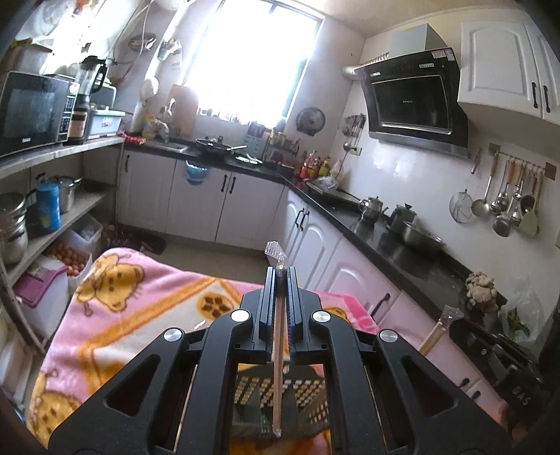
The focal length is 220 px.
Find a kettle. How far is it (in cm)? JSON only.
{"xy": [370, 207], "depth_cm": 108.3}
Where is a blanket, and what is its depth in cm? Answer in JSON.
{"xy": [129, 297], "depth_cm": 37.6}
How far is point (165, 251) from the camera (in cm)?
144.3
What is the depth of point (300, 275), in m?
1.19
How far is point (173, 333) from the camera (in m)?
0.07
